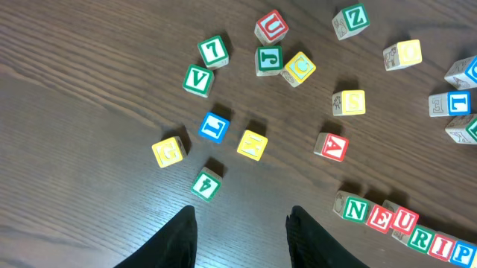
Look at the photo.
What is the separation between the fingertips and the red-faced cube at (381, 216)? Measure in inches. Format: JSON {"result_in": 11.4}
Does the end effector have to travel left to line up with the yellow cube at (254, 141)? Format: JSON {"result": false}
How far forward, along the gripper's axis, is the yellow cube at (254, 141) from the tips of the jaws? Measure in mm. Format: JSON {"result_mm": 194}
